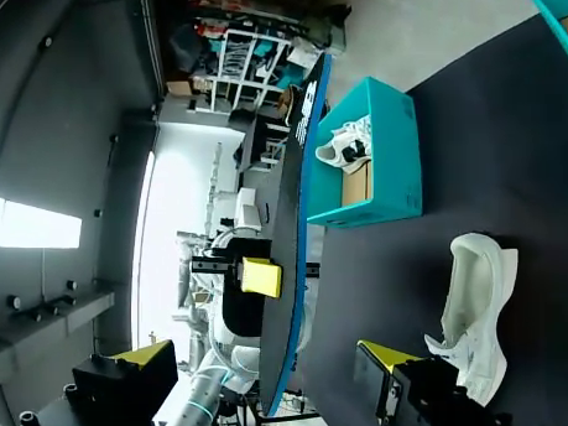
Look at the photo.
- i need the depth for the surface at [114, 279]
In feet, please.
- 13.4ft.
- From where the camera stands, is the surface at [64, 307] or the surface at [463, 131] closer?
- The surface at [463, 131].
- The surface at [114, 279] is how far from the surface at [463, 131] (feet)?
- 17.4ft.
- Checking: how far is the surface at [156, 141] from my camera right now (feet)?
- 15.1ft.
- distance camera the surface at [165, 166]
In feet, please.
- 15.0ft.
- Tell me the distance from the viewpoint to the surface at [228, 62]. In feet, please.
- 10.7ft.
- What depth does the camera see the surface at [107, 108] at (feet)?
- 11.8ft.
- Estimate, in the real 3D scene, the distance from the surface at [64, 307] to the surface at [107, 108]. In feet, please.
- 11.1ft.
